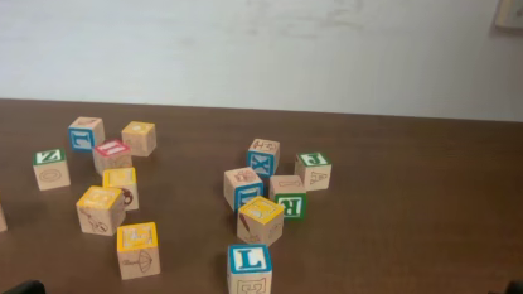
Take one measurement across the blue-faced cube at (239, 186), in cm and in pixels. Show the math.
Physical span ≈ 3.9 cm
Endpoints: (225, 196), (256, 175)
Span in the image = sqrt((256 - 225)^2 + (196 - 175)^2) = 37 px
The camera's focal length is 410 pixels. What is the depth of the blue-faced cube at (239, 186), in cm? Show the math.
Distance = focal length * physical span / span in the image = 410 * 3.9 / 37 = 43.2 cm
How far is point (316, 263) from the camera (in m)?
0.351
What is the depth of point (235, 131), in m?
0.575
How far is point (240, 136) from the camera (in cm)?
56.4
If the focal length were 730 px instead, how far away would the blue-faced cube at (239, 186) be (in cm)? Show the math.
Distance = focal length * physical span / span in the image = 730 * 3.9 / 37 = 76.9 cm
